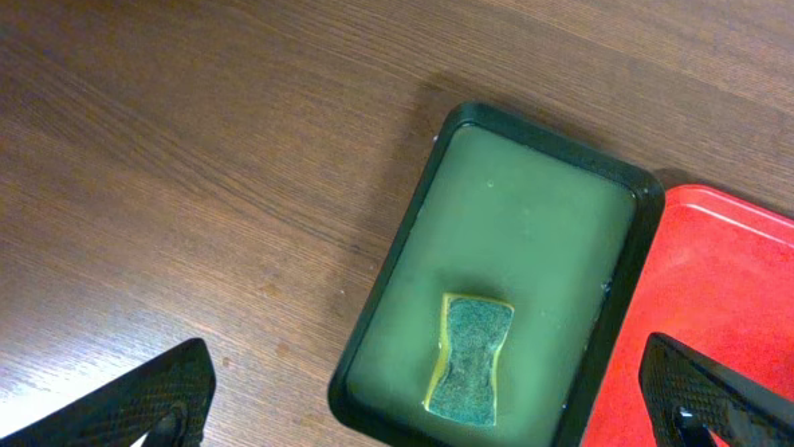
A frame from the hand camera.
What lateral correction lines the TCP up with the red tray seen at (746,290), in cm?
right by 27.3
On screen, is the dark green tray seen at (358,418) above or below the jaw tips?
below
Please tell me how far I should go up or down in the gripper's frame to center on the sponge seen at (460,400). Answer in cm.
down by 20.5
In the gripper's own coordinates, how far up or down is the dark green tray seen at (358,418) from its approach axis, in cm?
down by 22.6
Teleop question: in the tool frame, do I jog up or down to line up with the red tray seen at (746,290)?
down
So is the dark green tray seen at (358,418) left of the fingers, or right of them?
left
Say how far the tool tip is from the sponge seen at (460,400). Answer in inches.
10.3
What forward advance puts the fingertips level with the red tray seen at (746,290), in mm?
232
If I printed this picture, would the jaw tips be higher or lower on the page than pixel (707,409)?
higher
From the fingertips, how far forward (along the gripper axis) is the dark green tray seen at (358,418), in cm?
16.1
